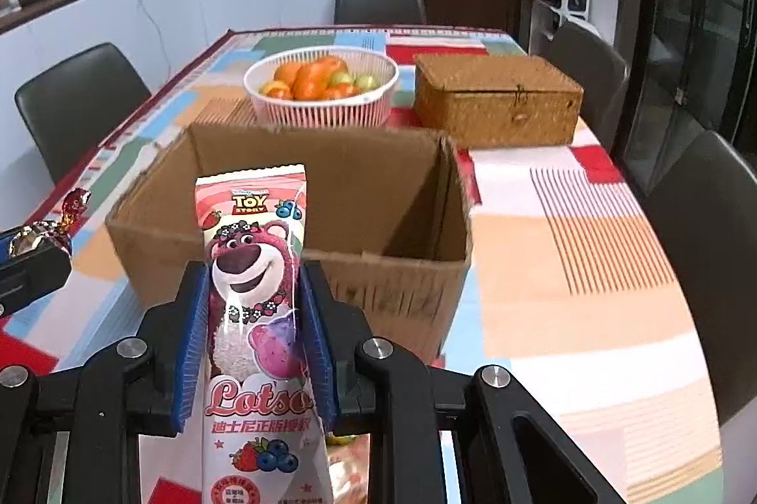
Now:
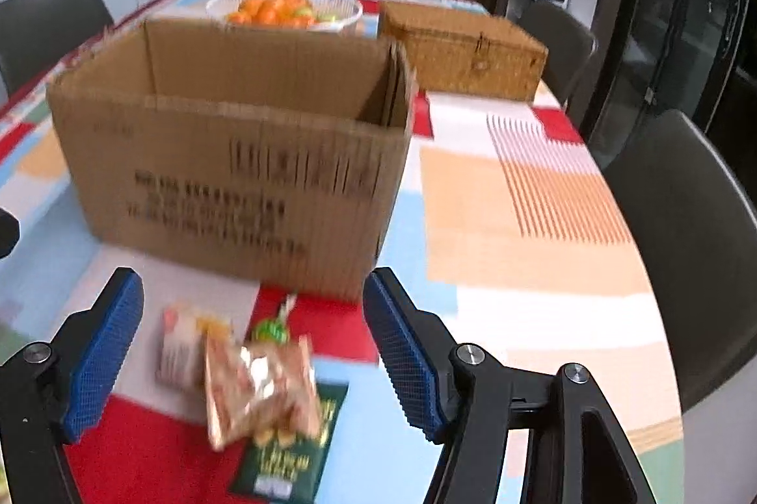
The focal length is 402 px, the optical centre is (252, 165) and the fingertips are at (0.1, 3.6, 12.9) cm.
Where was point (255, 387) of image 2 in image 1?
[334, 486]
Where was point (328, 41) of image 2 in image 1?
[377, 139]
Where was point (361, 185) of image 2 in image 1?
[425, 308]
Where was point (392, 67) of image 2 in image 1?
[443, 163]
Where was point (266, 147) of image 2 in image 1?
[335, 284]
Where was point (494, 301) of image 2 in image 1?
[546, 367]
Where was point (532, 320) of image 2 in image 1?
[581, 381]
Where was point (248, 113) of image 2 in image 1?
[317, 256]
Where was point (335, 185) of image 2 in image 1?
[400, 310]
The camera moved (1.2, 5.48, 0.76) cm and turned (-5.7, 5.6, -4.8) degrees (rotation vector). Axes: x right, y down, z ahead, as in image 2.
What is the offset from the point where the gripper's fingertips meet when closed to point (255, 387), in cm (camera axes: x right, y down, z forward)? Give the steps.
Match in image 1: (334, 486)
Lens distortion: too large to triangulate
Depth by eye ≈ 18.6 cm
Right of the camera ≈ 0.2 cm
Down from the camera ≈ 11.6 cm
From the fingertips = (right, down, depth) − fingertips = (0.2, 11.6, 18.6) − (0.1, 3.6, 12.9) = (0.1, 8.0, 5.7) cm
Between the fingers? no
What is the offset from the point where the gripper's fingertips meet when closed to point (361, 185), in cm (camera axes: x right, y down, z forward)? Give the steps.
Match in image 1: (425, 308)
Lens distortion: too large to triangulate
Depth by eye ≈ 20.5 cm
Right of the camera ≈ 5.7 cm
Down from the camera ≈ 1.1 cm
From the fingertips = (right, down, depth) − fingertips = (5.7, 1.1, 20.5) − (0.1, 3.6, 12.9) = (5.6, -2.5, 7.6) cm
Between the fingers? no
